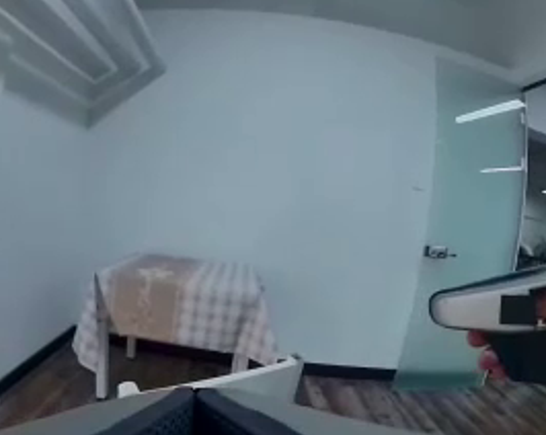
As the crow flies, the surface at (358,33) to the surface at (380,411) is 8 feet.
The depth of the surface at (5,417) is 3 feet.
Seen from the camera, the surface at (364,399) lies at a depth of 6 feet.
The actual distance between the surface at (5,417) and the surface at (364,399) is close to 7 feet.
